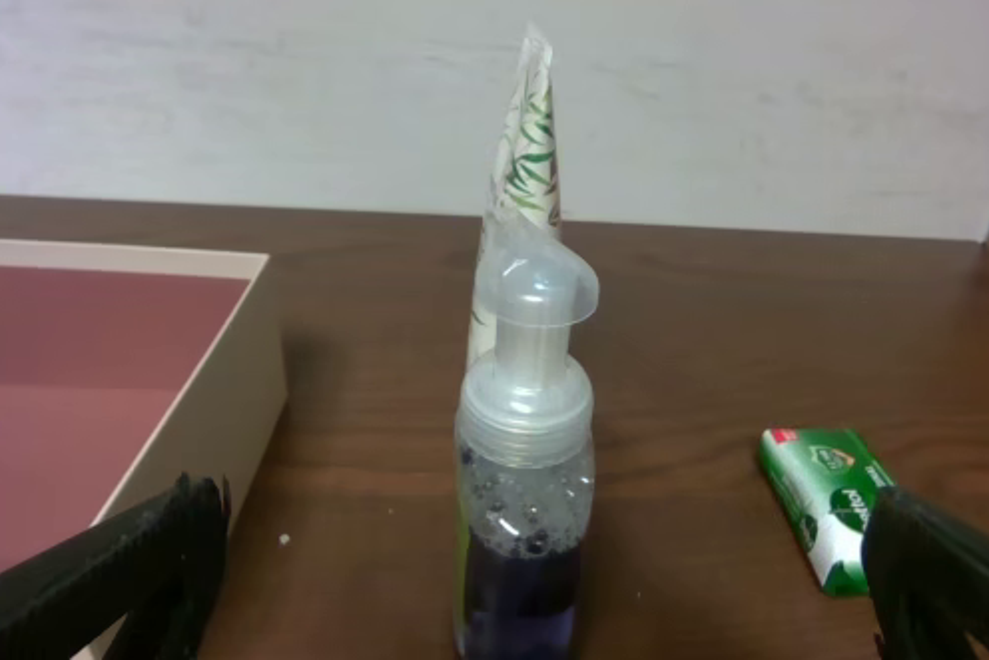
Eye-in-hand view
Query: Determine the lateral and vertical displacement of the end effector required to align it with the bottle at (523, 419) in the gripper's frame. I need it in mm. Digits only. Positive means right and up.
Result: -6, -37
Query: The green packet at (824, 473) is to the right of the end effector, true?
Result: Yes
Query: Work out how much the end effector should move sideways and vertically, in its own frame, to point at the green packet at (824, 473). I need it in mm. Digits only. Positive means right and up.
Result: 137, -138
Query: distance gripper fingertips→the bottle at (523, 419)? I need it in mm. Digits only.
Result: 89
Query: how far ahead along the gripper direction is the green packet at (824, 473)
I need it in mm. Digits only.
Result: 181
